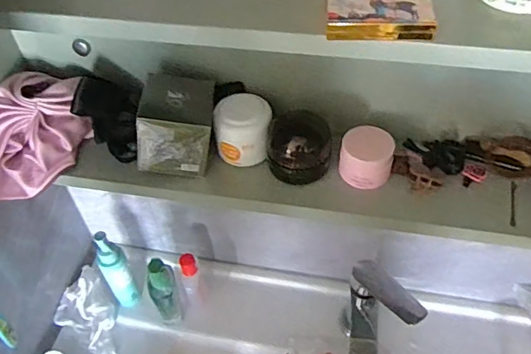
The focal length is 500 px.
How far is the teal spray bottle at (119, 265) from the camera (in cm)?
74.3
